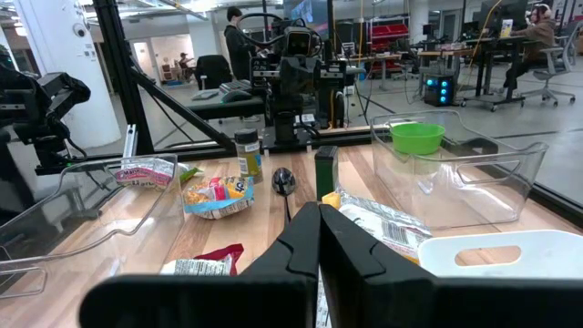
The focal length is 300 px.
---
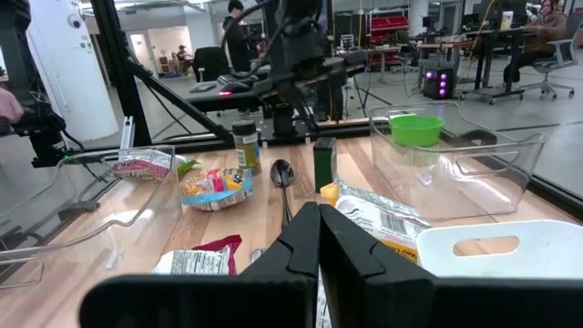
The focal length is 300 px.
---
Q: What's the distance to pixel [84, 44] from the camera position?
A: 3.66 m
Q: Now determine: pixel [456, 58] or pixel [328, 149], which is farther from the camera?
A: pixel [456, 58]
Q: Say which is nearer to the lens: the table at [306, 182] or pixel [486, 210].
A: pixel [486, 210]
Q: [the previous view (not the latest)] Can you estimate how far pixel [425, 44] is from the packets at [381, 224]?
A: 4.97 m
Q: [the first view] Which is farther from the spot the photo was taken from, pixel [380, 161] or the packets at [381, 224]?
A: pixel [380, 161]
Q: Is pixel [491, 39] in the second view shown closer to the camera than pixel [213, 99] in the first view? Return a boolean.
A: false
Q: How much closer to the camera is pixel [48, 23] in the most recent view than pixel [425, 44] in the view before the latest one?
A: 1.14 m
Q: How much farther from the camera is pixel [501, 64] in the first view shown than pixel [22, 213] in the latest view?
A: 3.96 m
